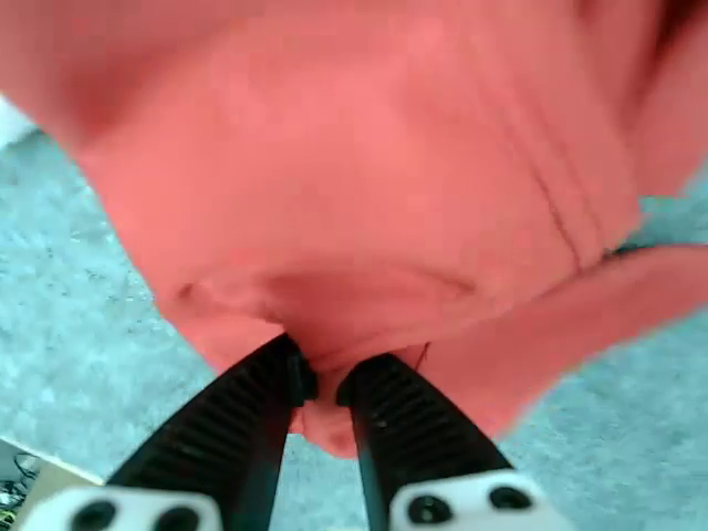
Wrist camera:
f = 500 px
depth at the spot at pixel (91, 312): 169 millimetres
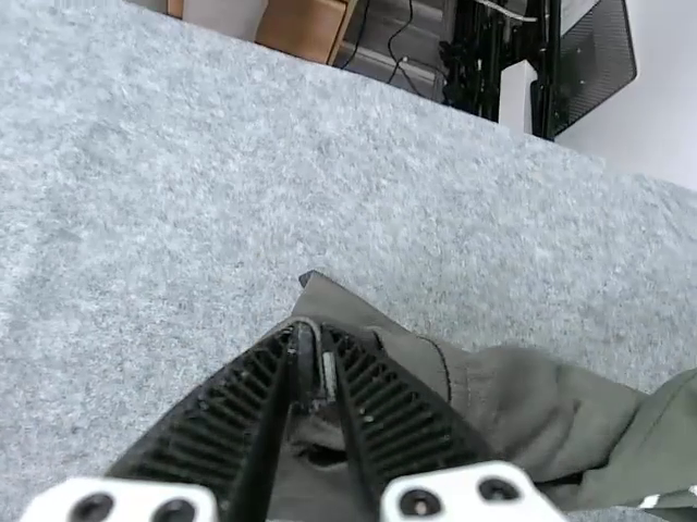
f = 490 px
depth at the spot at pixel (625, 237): 402 millimetres
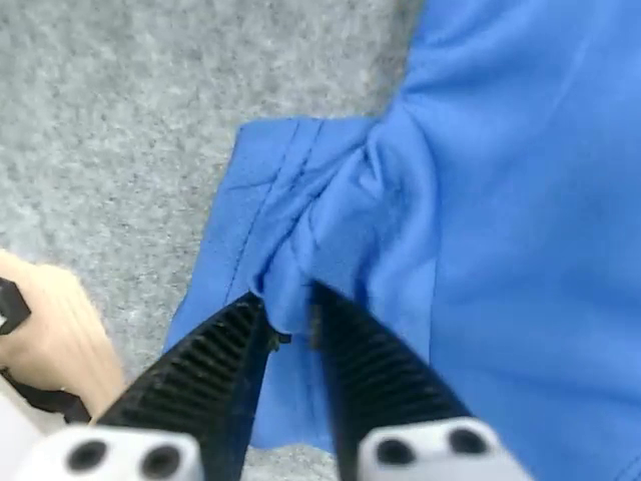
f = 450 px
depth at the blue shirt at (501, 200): 110 millimetres
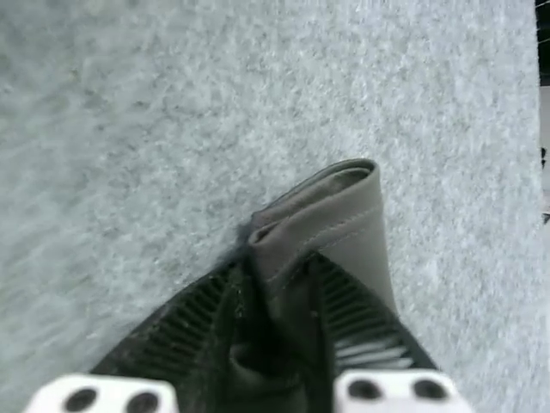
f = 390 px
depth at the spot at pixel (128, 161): 105 millimetres
